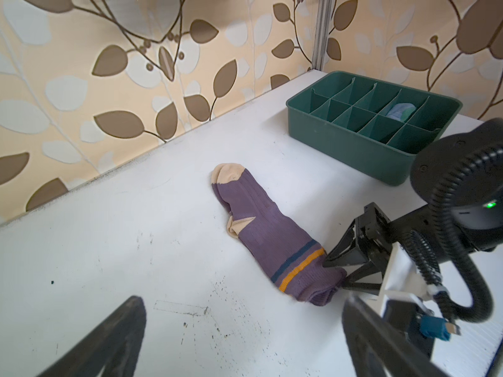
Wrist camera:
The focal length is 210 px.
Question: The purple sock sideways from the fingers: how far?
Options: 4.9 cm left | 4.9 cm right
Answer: 4.9 cm right

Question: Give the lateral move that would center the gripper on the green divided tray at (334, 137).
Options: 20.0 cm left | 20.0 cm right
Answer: 20.0 cm right

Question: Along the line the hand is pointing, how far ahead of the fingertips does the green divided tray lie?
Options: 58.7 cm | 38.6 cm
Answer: 38.6 cm

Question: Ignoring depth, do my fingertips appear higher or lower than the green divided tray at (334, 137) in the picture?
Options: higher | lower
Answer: lower

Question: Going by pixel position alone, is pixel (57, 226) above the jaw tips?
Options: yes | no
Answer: yes

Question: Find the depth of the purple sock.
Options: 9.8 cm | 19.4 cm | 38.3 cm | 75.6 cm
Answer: 38.3 cm

